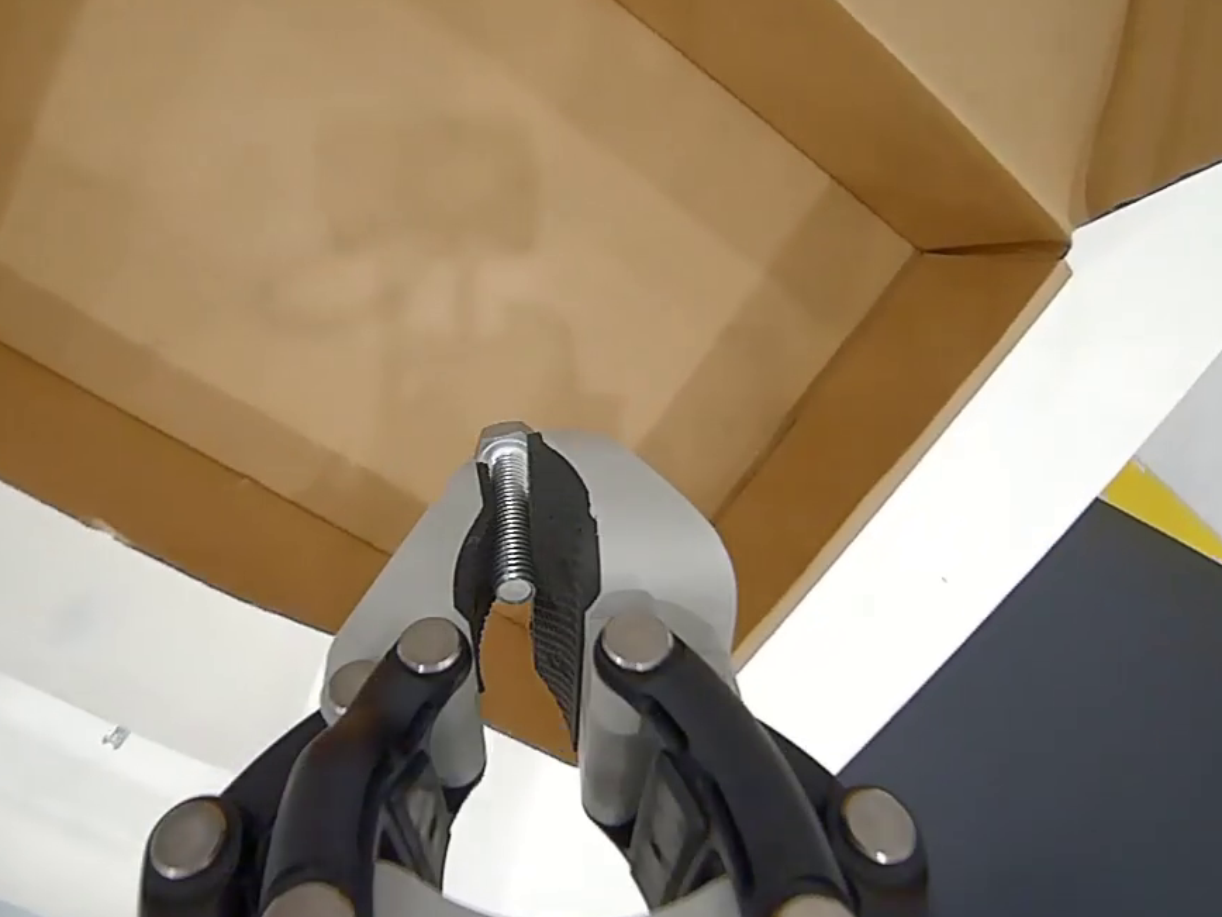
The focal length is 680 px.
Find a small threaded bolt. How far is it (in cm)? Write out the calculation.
Pixel: (500, 444)
Opposite edges: (501, 425), (510, 603)
Size in the image = √((510 − 501)² + (603 − 425)²) = 178 px
Actual size ≈ 3.3 cm
Depth = focal length × actual size ÷ size in the image = 680 × 3.3 ÷ 178 = 12.6 cm
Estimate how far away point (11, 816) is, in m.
0.31
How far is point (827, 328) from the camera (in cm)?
24.2
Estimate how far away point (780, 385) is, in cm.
24.8
